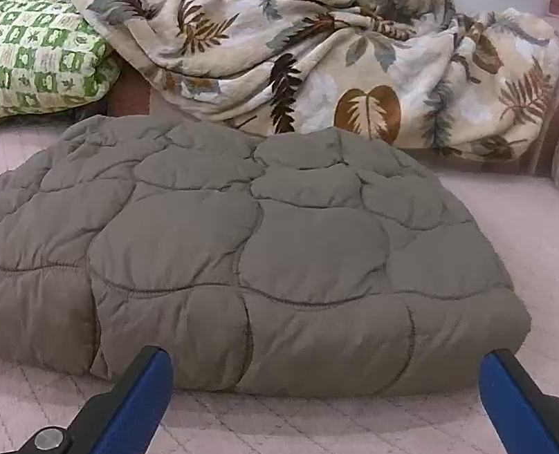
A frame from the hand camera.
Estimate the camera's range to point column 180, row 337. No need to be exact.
About 0.24 metres.
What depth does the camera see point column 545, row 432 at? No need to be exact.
Somewhere near 0.07 metres.
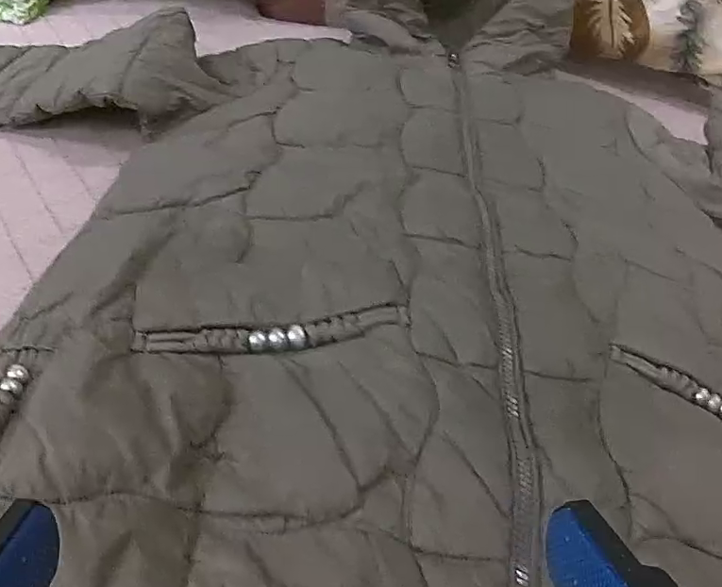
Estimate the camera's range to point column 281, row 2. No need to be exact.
About 0.72 metres.
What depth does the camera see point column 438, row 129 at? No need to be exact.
Somewhere near 0.48 metres.
